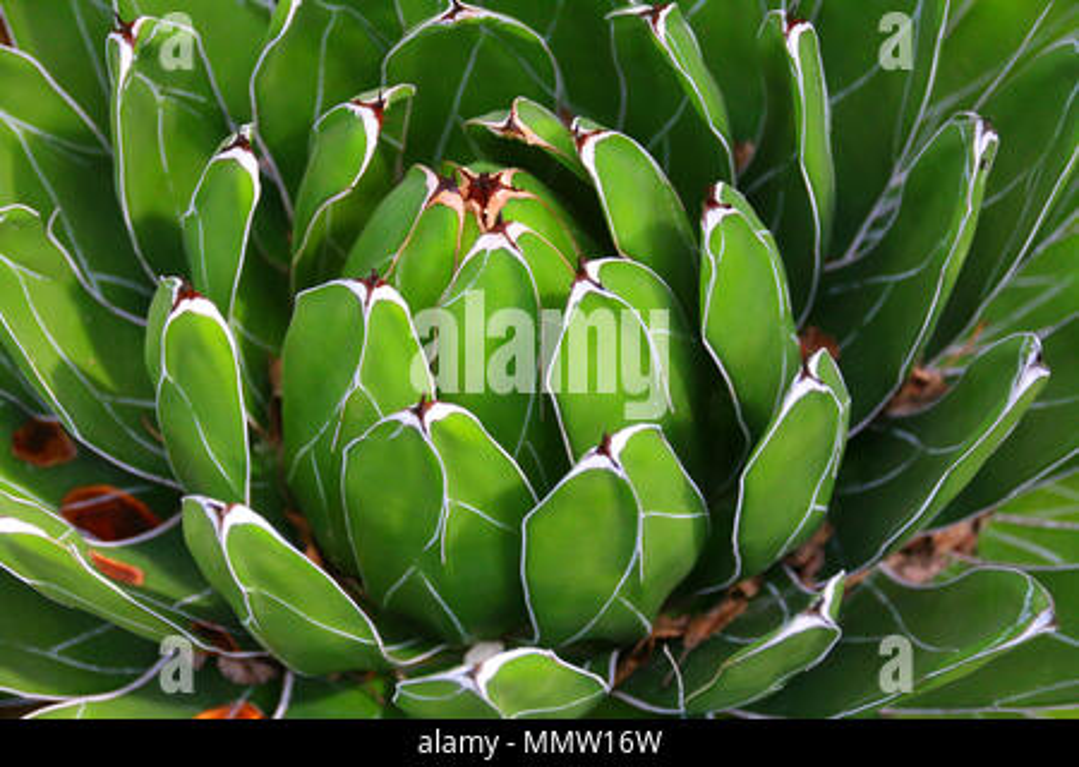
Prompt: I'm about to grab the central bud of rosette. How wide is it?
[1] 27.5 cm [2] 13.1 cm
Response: [2]

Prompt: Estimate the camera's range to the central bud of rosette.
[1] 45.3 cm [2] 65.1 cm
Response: [2]

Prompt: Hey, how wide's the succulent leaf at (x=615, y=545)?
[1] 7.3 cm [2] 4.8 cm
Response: [2]

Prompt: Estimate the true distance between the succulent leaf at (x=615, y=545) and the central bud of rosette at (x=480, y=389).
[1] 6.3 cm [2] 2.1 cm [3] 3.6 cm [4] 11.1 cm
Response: [1]

